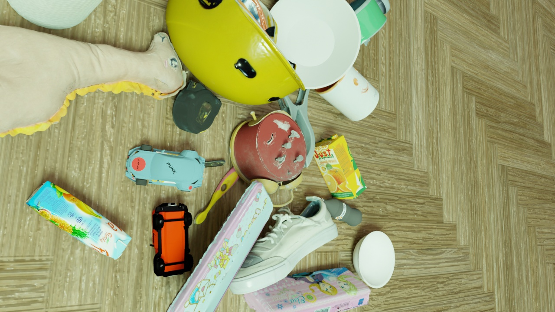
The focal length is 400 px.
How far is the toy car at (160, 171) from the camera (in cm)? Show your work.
Endpoints: (126, 161), (203, 172)
True size ≈ 10.8 cm
Size in pixels = √((203 - 126)² + (172 - 161)²) = 78 px
Distance from the camera = focal length × true size / size in pixels = 400 × 10.8 / 78 = 55.4 cm
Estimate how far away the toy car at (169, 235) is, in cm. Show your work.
Endpoints: (169, 203), (171, 275)
True size ≈ 10.2 cm
Size in pixels = √((171 - 169)² + (275 - 203)²) = 72 px
Distance from the camera = focal length × true size / size in pixels = 400 × 10.2 / 72 = 56.7 cm
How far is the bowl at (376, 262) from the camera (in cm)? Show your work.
Endpoints: (373, 231), (373, 288)
True size ≈ 11.6 cm
Size in pixels = 288 - 231 = 57 px
Distance from the camera = focal length × true size / size in pixels = 400 × 11.6 / 57 = 81.4 cm
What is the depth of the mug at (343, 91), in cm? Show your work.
Endpoints: (315, 89), (379, 97)
True size ≈ 12.8 cm
Size in pixels = √((379 - 315)² + (97 - 89)²) = 64 px
Distance from the camera = focal length × true size / size in pixels = 400 × 12.8 / 64 = 80.0 cm
